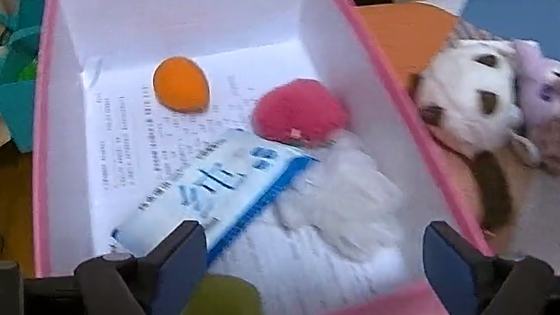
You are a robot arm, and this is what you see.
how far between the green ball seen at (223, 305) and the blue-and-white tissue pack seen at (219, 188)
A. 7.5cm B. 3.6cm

A

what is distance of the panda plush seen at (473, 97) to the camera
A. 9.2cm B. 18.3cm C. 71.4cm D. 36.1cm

D

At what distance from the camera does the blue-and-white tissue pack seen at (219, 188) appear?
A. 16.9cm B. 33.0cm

B

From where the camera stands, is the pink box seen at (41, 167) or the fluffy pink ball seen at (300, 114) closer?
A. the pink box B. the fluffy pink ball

A

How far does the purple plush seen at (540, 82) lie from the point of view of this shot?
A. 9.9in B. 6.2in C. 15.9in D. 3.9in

C

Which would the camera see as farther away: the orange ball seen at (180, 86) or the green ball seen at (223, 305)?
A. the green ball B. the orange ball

B

